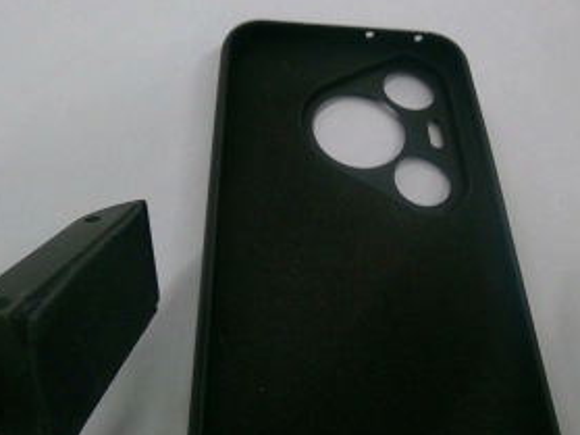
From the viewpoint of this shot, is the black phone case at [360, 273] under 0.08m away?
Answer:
Nope
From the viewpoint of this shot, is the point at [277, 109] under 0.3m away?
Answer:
Yep
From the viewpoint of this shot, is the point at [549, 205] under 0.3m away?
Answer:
Yep
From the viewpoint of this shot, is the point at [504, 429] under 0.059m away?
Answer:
Nope
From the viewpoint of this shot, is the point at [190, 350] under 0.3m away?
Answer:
Yep
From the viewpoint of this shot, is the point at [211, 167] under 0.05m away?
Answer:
Nope
